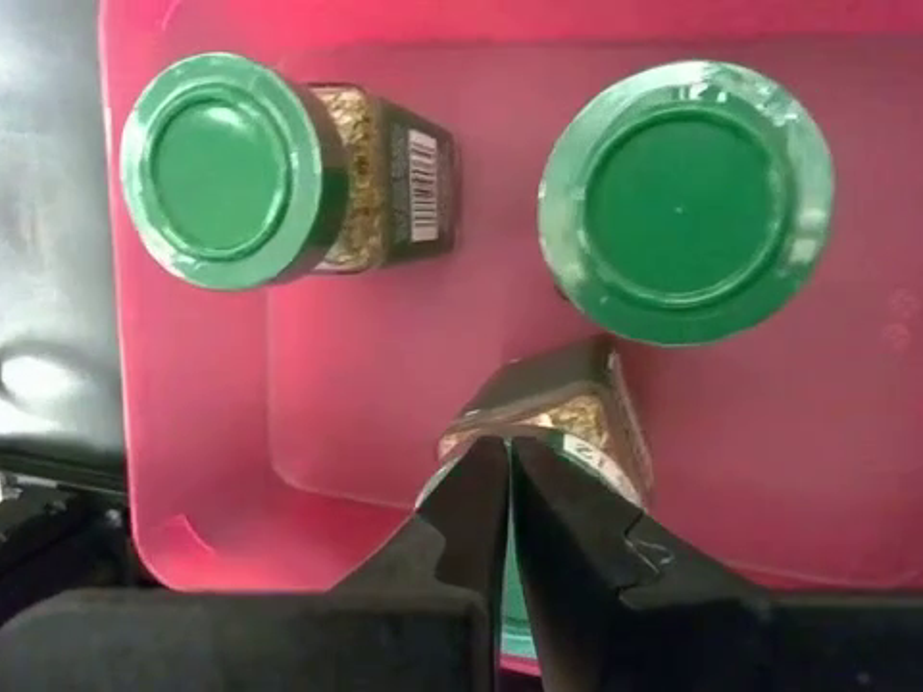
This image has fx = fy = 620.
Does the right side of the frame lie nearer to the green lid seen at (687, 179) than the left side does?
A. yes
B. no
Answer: A
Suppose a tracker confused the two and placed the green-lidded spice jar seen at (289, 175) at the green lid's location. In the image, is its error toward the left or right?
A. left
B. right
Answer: B
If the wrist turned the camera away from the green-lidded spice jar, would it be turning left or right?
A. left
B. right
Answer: B
